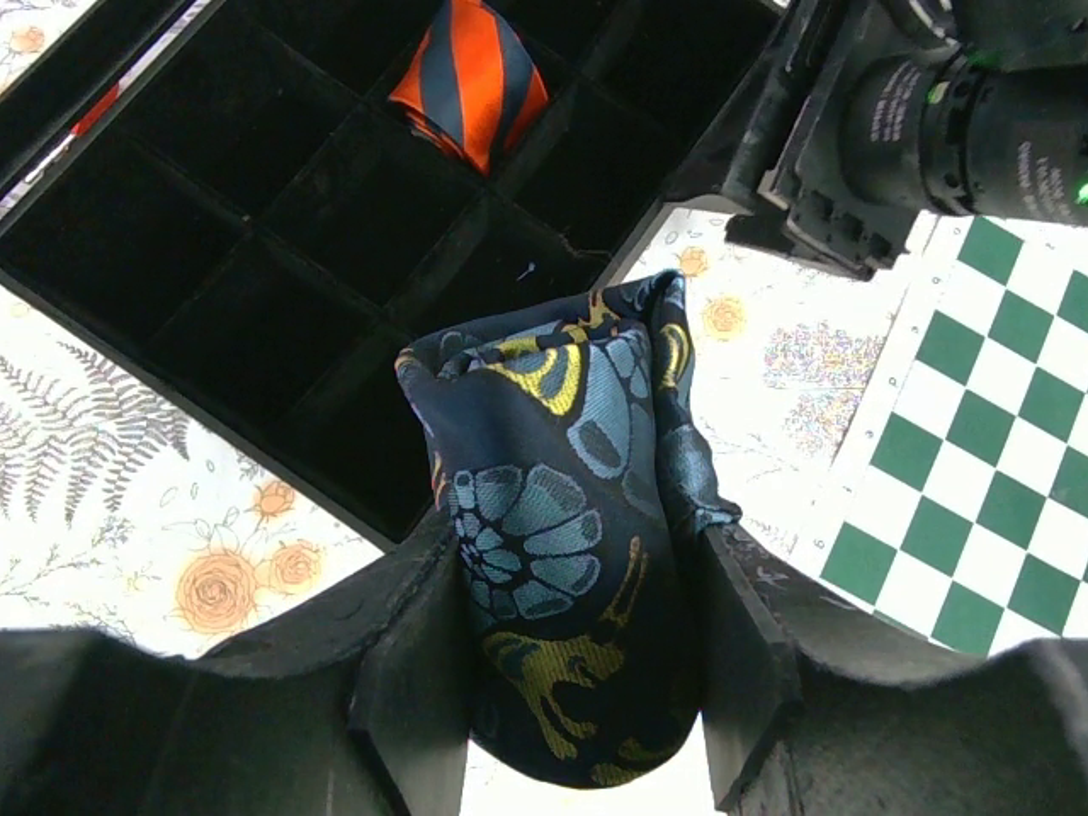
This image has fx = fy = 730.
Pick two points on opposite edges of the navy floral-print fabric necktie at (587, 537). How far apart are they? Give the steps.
Physical size ≈ 8.1 cm
Endpoints: (539, 306), (637, 775)
Size in the image = √((637 − 539)² + (775 − 306)²) = 479 px
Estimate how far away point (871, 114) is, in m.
0.261
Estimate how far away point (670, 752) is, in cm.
12.1
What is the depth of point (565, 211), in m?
0.381
